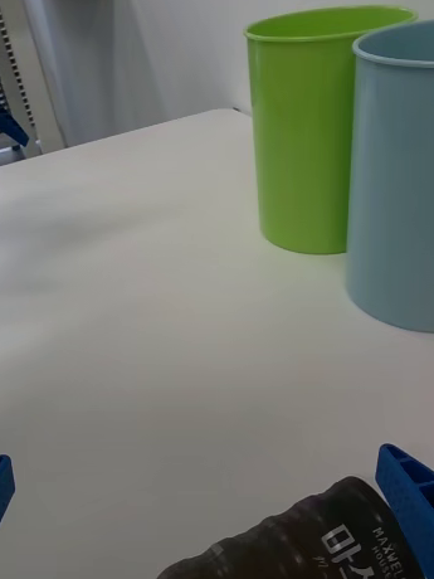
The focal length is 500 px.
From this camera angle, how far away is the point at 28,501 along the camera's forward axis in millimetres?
339

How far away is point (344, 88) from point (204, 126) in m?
0.568

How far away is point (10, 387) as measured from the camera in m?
0.439

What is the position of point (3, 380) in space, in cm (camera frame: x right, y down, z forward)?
(-19.9, 8.5, 44.7)

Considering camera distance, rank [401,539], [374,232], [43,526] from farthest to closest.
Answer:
[374,232] > [43,526] > [401,539]

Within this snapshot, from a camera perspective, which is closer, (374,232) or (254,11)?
(374,232)

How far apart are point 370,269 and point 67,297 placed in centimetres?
32.2

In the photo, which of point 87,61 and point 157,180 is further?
point 87,61

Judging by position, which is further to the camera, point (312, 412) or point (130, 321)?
point (130, 321)

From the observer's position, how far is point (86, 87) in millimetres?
2074

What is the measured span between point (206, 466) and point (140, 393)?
97mm

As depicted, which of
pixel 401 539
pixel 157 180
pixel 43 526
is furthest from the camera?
pixel 157 180

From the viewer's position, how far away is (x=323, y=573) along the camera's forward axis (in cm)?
22.4

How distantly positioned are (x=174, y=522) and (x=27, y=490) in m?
0.115

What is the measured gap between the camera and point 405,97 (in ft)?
1.165

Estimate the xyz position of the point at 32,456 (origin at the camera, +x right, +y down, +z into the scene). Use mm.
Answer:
(-145, 131, 373)

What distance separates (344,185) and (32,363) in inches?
14.16

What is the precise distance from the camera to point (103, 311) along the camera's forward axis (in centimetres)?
52.1

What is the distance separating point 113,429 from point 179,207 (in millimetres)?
395

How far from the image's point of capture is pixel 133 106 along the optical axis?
1631mm

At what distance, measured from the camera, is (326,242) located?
1.838ft

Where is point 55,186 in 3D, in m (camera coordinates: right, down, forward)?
(-0.267, -0.170, 0.820)

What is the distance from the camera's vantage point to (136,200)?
29.30 inches
